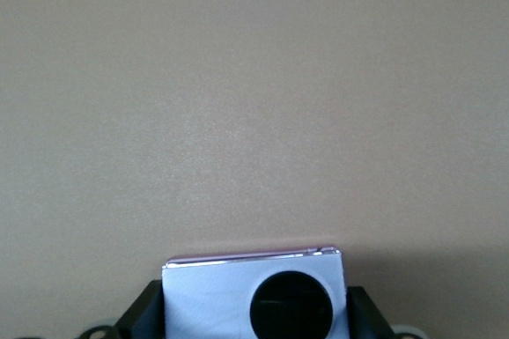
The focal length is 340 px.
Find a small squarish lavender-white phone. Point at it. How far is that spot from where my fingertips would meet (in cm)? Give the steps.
Where the fingertips would meet: at (261, 294), depth ≈ 16.4 cm
Small squarish lavender-white phone: at (257, 316), depth ≈ 13.2 cm
Ahead = object depth - fingertip depth = 13.2 - 16.4 = -3.2 cm
Right of the fingertips ≈ 0.1 cm
Down from the fingertips ≈ -0.3 cm
Distance = sqrt(ahead^2 + right^2 + down^2) = sqrt((-3.2)^2 + 0.1^2 + (-0.3)^2) = 3.2 cm
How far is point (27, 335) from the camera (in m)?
0.153
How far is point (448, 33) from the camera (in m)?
0.163
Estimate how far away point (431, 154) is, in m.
0.155
